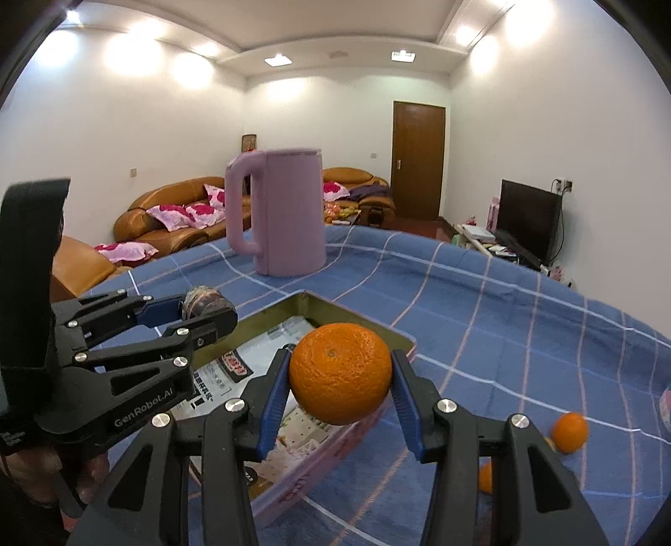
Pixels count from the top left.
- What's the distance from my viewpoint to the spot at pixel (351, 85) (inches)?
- About 130.5 in from the camera.
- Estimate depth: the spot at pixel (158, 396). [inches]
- About 3.2 in from the camera.
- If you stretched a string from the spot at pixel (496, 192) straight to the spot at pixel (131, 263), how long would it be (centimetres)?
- Looks like 302.9 cm.
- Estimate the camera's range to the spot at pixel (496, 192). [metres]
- Around 2.088 m.
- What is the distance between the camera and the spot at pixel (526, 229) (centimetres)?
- About 137.0 cm.
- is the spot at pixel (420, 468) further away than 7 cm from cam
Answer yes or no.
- yes
